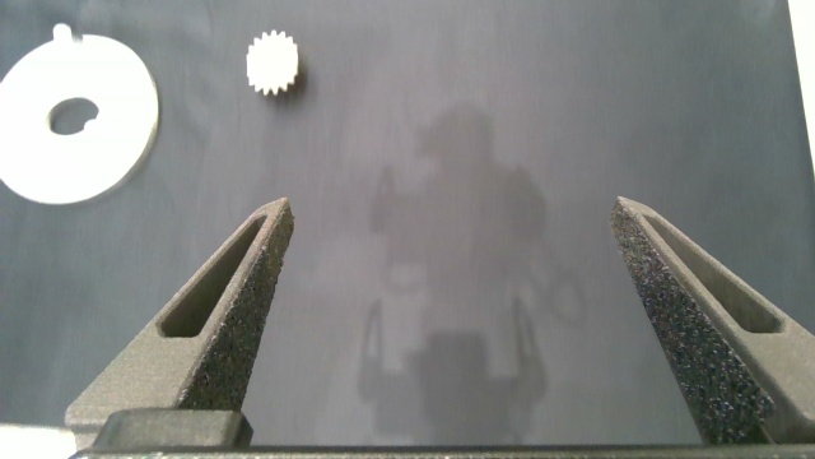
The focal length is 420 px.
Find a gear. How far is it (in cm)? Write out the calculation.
Pixel: (273, 50)
Opposite edges: (272, 31), (272, 93)
Span in the image = 93 - 31 = 62 px
True span ~ 5.0 cm
Depth = focal length * true span / span in the image = 420 * 5.0 / 62 = 33.9 cm
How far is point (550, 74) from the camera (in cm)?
34.0
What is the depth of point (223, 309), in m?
0.08
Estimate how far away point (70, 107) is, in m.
0.35
